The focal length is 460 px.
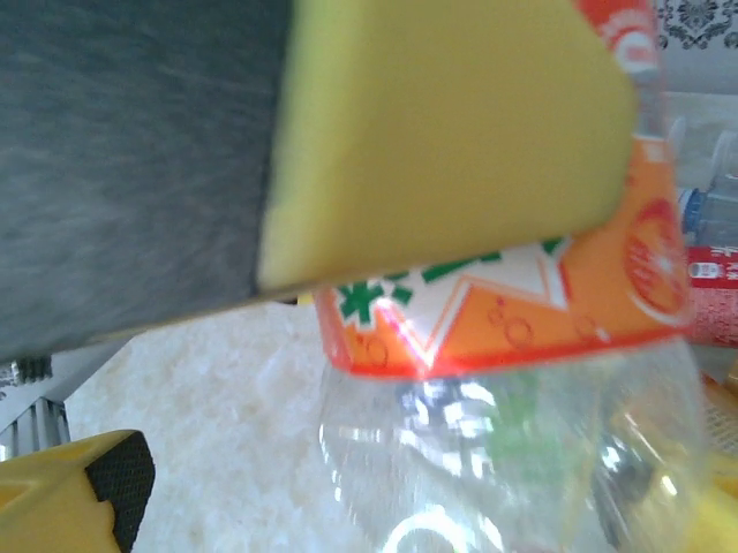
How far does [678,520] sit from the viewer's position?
6.8 cm

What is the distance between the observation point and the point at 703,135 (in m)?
0.39

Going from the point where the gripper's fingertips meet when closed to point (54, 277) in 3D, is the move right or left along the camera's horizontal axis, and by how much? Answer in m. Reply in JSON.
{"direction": "left", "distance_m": 0.027}

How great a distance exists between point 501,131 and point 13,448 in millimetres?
754

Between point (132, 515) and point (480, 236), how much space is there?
8.9 centimetres

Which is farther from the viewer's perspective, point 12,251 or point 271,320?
point 271,320

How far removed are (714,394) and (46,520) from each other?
27.1 cm

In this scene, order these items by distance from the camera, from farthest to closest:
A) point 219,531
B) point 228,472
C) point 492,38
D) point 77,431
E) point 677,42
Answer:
point 77,431
point 677,42
point 228,472
point 219,531
point 492,38

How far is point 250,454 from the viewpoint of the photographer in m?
0.40

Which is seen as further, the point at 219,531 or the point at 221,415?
the point at 221,415

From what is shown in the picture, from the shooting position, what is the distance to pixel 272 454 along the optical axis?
39.2cm

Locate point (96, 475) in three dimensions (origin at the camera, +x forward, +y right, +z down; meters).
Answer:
(0.076, -0.047, 0.033)

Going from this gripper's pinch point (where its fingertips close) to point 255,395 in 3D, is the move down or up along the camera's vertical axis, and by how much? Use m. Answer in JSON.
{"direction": "down", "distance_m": 0.077}

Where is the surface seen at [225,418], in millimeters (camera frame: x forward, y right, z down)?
(444, -141, 135)

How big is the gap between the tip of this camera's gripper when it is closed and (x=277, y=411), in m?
0.35

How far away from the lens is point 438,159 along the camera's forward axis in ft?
0.12

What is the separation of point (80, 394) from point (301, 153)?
0.69 meters

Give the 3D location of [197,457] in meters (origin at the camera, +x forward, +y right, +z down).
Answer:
(0.427, -0.163, 0.168)

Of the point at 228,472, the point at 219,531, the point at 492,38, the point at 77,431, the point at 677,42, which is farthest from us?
the point at 77,431

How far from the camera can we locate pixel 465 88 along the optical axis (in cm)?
3.6

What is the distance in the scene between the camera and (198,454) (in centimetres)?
43.0

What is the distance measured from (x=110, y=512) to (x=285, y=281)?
74 mm

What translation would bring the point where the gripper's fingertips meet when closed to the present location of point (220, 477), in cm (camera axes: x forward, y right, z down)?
(30.8, -13.3, 13.9)

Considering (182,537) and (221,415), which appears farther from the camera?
(221,415)

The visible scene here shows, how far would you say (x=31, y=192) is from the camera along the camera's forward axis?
0.04 meters

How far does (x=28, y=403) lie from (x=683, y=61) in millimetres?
887

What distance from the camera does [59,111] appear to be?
0.119 feet
